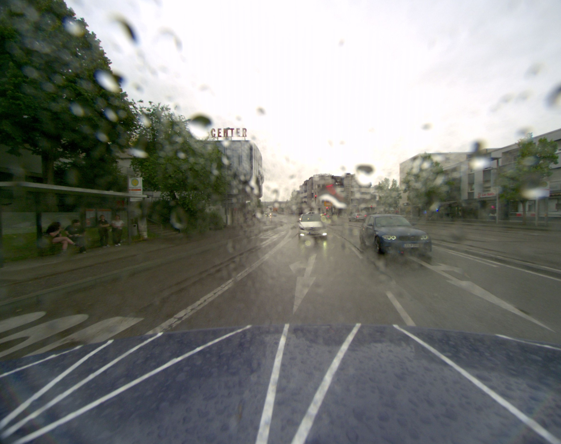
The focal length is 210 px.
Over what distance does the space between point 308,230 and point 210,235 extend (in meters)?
8.41

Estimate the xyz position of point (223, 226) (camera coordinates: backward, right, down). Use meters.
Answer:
(-22.97, -6.11, 0.47)

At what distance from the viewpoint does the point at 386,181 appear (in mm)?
49249

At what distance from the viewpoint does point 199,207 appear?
18.3 metres

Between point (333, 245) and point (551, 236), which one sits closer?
point (333, 245)

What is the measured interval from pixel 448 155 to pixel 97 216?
199ft

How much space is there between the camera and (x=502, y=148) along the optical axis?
25337mm

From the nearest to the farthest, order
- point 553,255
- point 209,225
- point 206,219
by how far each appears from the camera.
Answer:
point 553,255 < point 206,219 < point 209,225

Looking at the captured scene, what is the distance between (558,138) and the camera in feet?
64.1

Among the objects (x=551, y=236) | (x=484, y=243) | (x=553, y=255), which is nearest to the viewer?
(x=553, y=255)

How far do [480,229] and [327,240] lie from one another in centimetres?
1391

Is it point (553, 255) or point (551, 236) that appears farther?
point (551, 236)

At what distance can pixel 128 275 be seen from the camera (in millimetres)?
6026

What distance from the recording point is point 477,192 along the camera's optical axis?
29.4 meters

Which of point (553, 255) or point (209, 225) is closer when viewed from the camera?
point (553, 255)

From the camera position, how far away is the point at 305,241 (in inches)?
496

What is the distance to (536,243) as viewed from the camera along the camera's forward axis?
9630 millimetres

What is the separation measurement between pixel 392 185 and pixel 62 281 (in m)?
52.4

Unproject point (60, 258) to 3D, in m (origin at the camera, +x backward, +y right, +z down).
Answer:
(-8.11, -8.09, 1.32)

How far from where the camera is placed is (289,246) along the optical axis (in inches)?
428

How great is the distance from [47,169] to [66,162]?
6228 millimetres

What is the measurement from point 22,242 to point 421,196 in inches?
1621

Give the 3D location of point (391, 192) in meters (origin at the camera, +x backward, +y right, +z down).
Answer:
(-46.44, 24.94, -6.66)
